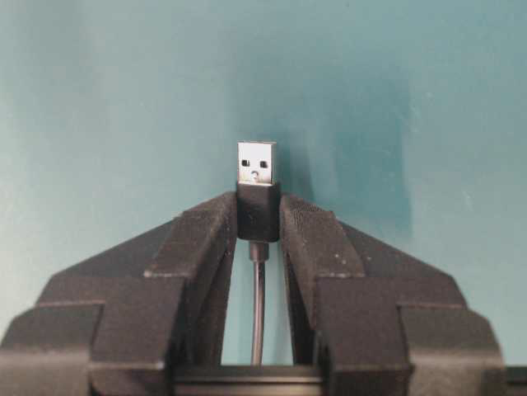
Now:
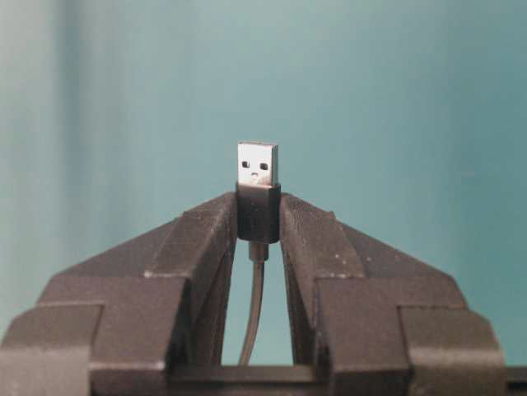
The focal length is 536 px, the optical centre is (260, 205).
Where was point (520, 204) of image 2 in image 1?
out of view
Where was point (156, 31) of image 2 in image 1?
out of view
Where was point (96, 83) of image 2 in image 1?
out of view
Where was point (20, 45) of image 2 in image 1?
out of view
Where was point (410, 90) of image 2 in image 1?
out of view
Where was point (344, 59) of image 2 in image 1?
out of view
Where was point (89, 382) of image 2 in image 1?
on the gripper
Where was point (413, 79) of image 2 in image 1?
out of view
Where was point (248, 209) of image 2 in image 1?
moved
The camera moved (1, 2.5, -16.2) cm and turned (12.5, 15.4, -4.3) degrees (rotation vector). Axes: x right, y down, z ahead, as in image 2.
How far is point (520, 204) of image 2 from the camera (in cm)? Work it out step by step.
In image 1: out of view, so can't triangulate
Depth ≈ 33.2 cm
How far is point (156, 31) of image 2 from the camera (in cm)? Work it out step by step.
In image 1: out of view, so can't triangulate
Depth ≈ 30.6 cm
